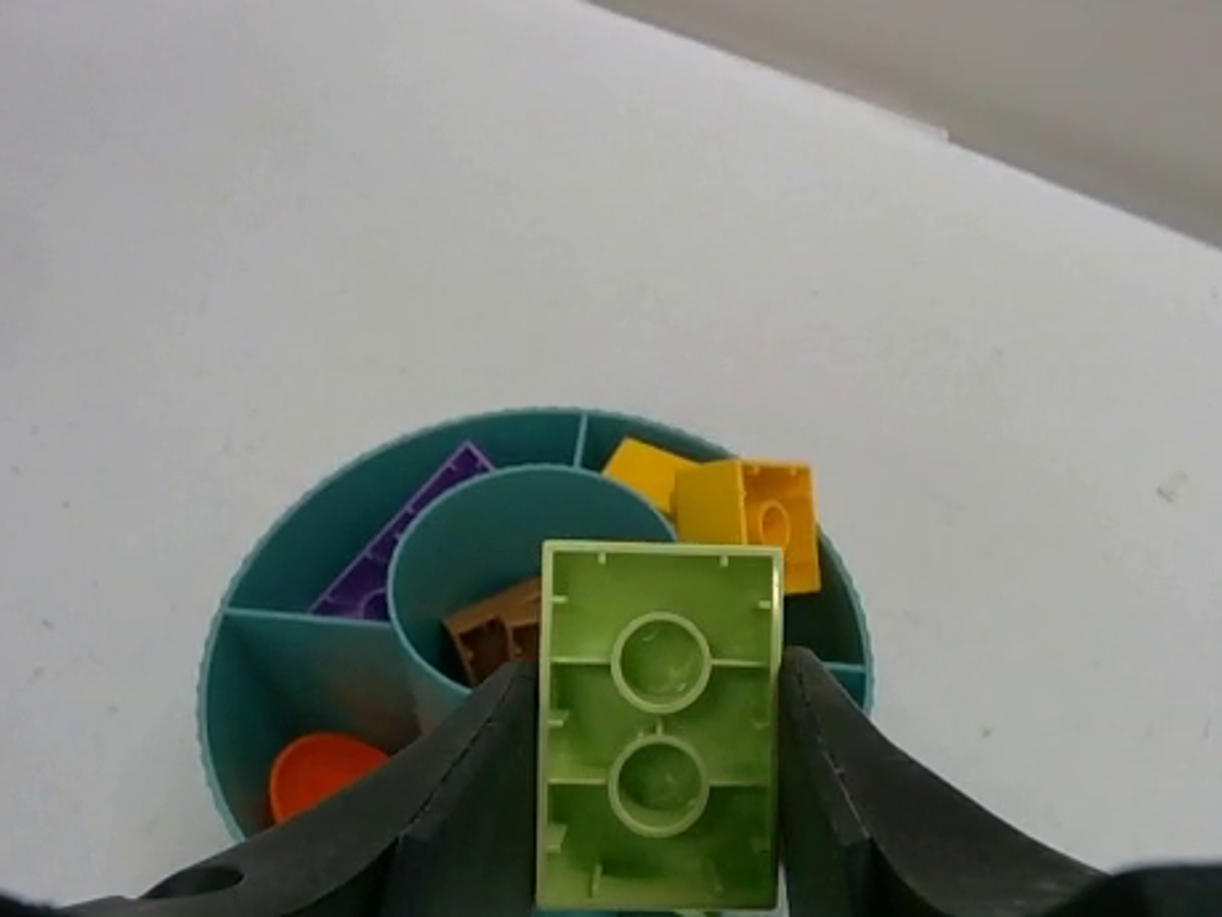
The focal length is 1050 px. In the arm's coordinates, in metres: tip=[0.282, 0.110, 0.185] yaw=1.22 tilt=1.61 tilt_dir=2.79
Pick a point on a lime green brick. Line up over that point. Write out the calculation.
Lime green brick: pixel (660, 726)
Spot straight below the gripper: (664, 677)
Gap right in the picture ≈ -0.001 m
Gap up in the picture ≈ -0.012 m
Picture right, in the arm's axes = (cos(yaw), sin(yaw)) = (cos(1.22), sin(1.22)) = (0.344, 0.939)
Picture up, in the arm's axes = (-sin(yaw), cos(yaw)) = (-0.939, 0.344)
Move = gap right × picture right + gap up × picture up = -0.001 × (0.344, 0.939) + (-0.012) × (-0.939, 0.344) = (0.011, -0.005) m
New position = tip + move = (0.282, 0.110) + (0.011, -0.005) = (0.293, 0.105) m
Length of the move = √(0.011² + (-0.005)²) = 0.012 m
Lined up before the move (within 0.02 m)? 0.012 < 0.02, so yes
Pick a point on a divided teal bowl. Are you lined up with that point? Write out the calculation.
Divided teal bowl: pixel (245, 668)
Spot straight below the gripper: (664, 677)
Gap right in the picture ≈ -0.091 m
Gap up in the picture ≈ 0.052 m
Picture right, in the arm's axes = (cos(yaw), sin(yaw)) = (cos(1.22), sin(1.22)) = (0.344, 0.939)
Picture up, in the arm's axes = (-sin(yaw), cos(yaw)) = (-0.939, 0.344)
Move = gap right × picture right + gap up × picture up = -0.091 × (0.344, 0.939) + 0.052 × (-0.939, 0.344) = (-0.080, -0.068) m
New position = tip + move = (0.282, 0.110) + (-0.080, -0.068) = (0.202, 0.042) m
Length of the move = √((-0.080)² + (-0.068)²) = 0.105 m
Lined up (within 0.02 m)? 0.105 ≥ 0.02, so no
